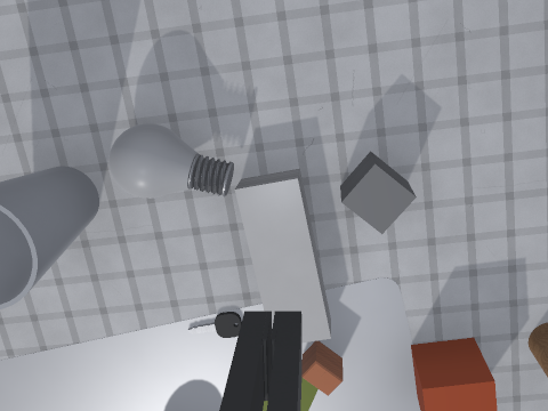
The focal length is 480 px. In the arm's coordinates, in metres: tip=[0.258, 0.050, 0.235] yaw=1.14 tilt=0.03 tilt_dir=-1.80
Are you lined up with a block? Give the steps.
Block: pixel (376, 193)
Where the gripper would land: (306, 162)
Offset right in the image ≈ 0.048 m
Offset up in the image ≈ -0.012 m
Image right, in the arm's axes = (cos(yaw), sin(yaw)) = (cos(1.14), sin(1.14)) = (0.418, 0.909)
Image up, in the arm's axes = (-sin(yaw), cos(yaw)) = (-0.909, 0.418)
Move = offset right * image right + offset up * image up = 0.048 * (0.418, 0.909) + (-0.012) * (-0.909, 0.418) = (0.031, 0.039) m
New position = tip + move = (0.258, 0.050) + (0.031, 0.039) = (0.289, 0.089) m
Length of the move = sqrt(0.031^2 + 0.039^2) = 0.050 m
Lined up (within 0.02 m)? 0.050 >= 0.02, so no
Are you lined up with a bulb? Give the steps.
Bulb: pixel (163, 164)
Where the gripper would land: (306, 162)
Offset right in the image ≈ -0.092 m
Offset up in the image ≈ 0.009 m
Image right, in the arm's axes = (cos(yaw), sin(yaw)) = (cos(1.14), sin(1.14)) = (0.418, 0.909)
Image up, in the arm's axes = (-sin(yaw), cos(yaw)) = (-0.909, 0.418)
Move = offset right * image right + offset up * image up = -0.092 * (0.418, 0.909) + 0.009 * (-0.909, 0.418) = (-0.047, -0.080) m
New position = tip + move = (0.258, 0.050) + (-0.047, -0.080) = (0.211, -0.030) m
Length of the move = sqrt((-0.047)^2 + (-0.080)^2) = 0.093 m
Lined up (within 0.02 m)? 0.093 >= 0.02, so no
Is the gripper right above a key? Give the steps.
Key: pixel (220, 325)
Where the gripper would land: (306, 162)
Offset right in the image ≈ -0.071 m
Offset up in the image ≈ -0.138 m
Image right, in the arm's axes = (cos(yaw), sin(yaw)) = (cos(1.14), sin(1.14)) = (0.418, 0.909)
Image up, in the arm's axes = (-sin(yaw), cos(yaw)) = (-0.909, 0.418)
Move = offset right * image right + offset up * image up = -0.071 * (0.418, 0.909) + (-0.138) * (-0.909, 0.418) = (0.096, -0.122) m
New position = tip + move = (0.258, 0.050) + (0.096, -0.122) = (0.354, -0.072) m
Length of the move = sqrt(0.096^2 + (-0.122)^2) = 0.155 m
Lined up (within 0.02 m)? 0.155 >= 0.02, so no
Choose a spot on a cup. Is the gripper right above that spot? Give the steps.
Cup: pixel (1, 247)
Where the gripper would land: (306, 162)
Offset right in the image ≈ -0.208 m
Offset up in the image ≈ -0.048 m
Image right, in the arm's axes = (cos(yaw), sin(yaw)) = (cos(1.14), sin(1.14)) = (0.418, 0.909)
Image up, in the arm's axes = (-sin(yaw), cos(yaw)) = (-0.909, 0.418)
Move = offset right * image right + offset up * image up = -0.208 * (0.418, 0.909) + (-0.048) * (-0.909, 0.418) = (-0.043, -0.209) m
New position = tip + move = (0.258, 0.050) + (-0.043, -0.209) = (0.215, -0.159) m
Length of the move = sqrt((-0.043)^2 + (-0.209)^2) = 0.213 m
Lined up (within 0.02 m)? 0.213 >= 0.02, so no
